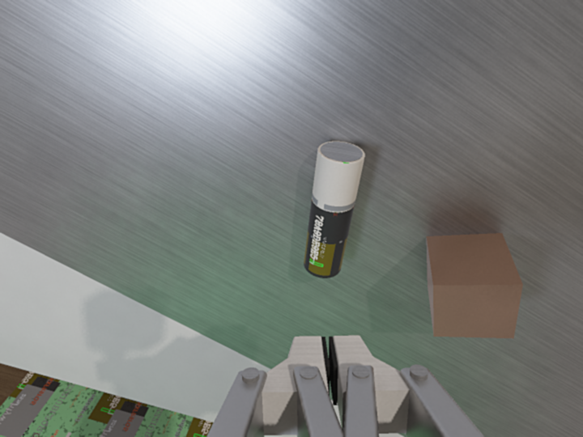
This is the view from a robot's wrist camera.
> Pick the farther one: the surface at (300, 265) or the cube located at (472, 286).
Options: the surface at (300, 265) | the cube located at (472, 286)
the surface at (300, 265)
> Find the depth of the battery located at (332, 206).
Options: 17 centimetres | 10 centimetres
17 centimetres
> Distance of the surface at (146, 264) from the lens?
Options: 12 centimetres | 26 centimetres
26 centimetres
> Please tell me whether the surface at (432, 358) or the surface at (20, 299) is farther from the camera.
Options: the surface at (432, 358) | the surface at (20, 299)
the surface at (20, 299)
